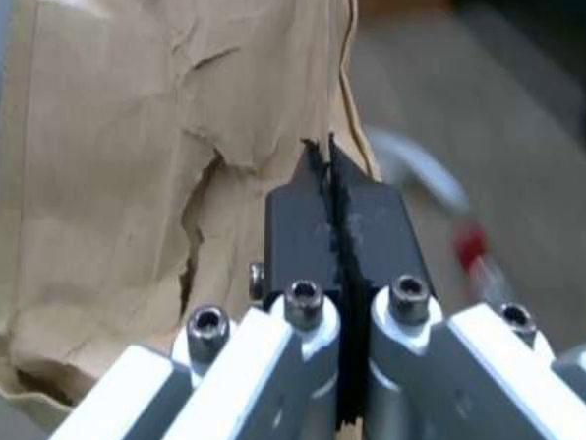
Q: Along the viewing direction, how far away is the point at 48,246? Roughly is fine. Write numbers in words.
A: One hundred eighty-seven millimetres
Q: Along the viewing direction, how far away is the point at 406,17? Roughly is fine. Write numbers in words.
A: One thousand six hundred five millimetres
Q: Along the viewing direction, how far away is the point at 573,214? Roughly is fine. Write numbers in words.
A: Eight hundred ninety millimetres
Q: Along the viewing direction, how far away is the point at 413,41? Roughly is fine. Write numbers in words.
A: One thousand five hundred fifteen millimetres
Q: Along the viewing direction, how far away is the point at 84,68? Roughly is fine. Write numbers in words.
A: One hundred eighty-four millimetres
